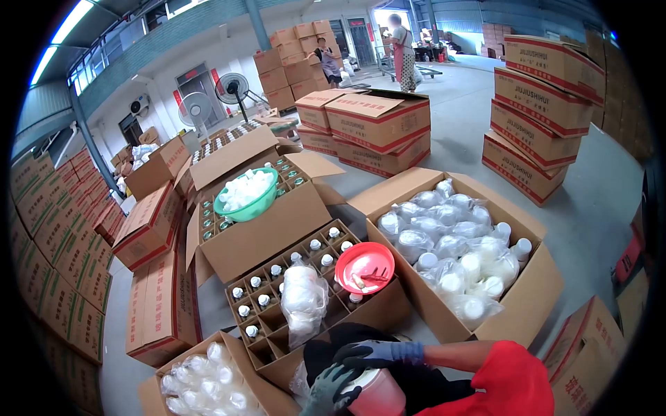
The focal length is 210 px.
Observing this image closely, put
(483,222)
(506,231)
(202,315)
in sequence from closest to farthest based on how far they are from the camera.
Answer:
(506,231) → (483,222) → (202,315)

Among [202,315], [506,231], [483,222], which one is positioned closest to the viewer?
[506,231]

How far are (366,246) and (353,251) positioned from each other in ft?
0.199

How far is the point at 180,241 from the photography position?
1.387 metres

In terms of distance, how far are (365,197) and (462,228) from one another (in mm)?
527

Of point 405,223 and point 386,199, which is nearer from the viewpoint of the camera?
point 405,223

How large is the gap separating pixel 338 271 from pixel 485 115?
2.942 m

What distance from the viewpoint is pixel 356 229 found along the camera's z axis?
1.233 meters

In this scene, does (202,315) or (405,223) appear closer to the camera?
(405,223)

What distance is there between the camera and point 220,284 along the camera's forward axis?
112.6cm

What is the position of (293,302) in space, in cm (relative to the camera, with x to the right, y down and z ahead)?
(-14.0, 33.1, 67.8)

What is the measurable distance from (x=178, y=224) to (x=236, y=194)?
100.9 centimetres

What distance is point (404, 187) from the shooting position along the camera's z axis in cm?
105.7

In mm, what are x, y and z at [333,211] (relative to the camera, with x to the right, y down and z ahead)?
(-2, 35, 1523)

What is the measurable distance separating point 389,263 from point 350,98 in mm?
1345

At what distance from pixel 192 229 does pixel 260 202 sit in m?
0.646

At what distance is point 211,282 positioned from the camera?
112.9cm

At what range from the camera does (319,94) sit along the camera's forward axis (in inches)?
80.32

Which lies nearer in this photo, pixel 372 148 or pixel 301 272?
pixel 301 272

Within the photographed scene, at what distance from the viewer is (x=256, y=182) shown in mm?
1041

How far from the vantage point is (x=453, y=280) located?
2.083 feet

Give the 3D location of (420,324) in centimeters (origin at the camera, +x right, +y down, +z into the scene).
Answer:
(38.4, 52.2, 78.4)

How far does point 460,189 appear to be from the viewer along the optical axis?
102.8 centimetres
